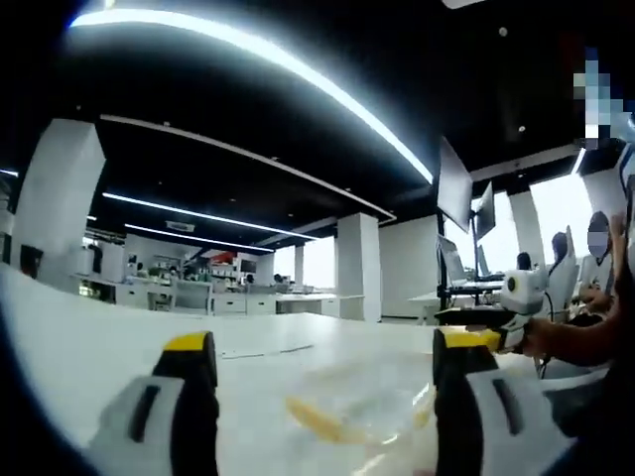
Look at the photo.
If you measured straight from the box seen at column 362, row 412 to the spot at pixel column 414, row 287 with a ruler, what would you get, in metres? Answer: The distance of the box seen at column 362, row 412 from the spot at pixel column 414, row 287 is about 5.362 metres.
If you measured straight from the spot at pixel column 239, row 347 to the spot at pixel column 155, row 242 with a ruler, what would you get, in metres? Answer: The distance of the spot at pixel column 239, row 347 from the spot at pixel column 155, row 242 is about 7.413 metres.
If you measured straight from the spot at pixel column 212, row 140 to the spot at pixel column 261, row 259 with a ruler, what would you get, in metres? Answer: The distance of the spot at pixel column 212, row 140 from the spot at pixel column 261, row 259 is about 4.551 metres.
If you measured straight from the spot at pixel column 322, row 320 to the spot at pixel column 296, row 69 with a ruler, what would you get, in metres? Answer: The distance of the spot at pixel column 322, row 320 from the spot at pixel column 296, row 69 is about 1.884 metres.
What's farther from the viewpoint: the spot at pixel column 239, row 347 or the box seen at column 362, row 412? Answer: Of the spot at pixel column 239, row 347 and the box seen at column 362, row 412, the more distant from the viewpoint is the spot at pixel column 239, row 347.
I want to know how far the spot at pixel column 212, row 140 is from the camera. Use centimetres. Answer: The depth of the spot at pixel column 212, row 140 is 232.3 centimetres.
